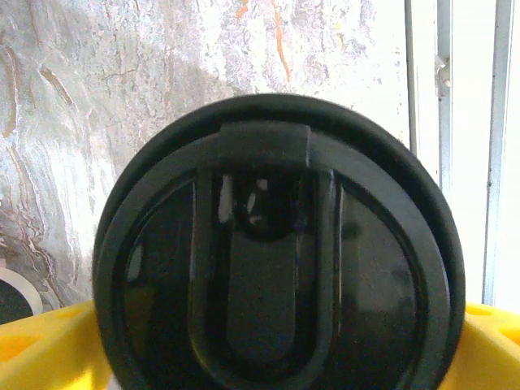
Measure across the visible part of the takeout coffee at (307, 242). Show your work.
Actual span ≈ 8.3 cm
Opposite edges: (95, 242), (459, 242)
Apparent span = 459 - 95 = 364 px
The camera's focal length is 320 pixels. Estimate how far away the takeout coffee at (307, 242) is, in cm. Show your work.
Distance = focal length × actual span / apparent span = 320 × 8.3 / 364 = 7.3 cm
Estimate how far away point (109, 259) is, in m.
0.071
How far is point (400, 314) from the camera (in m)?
0.068
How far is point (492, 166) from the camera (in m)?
0.189
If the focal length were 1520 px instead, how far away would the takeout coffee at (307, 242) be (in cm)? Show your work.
Distance = focal length × actual span / apparent span = 1520 × 8.3 / 364 = 34.7 cm
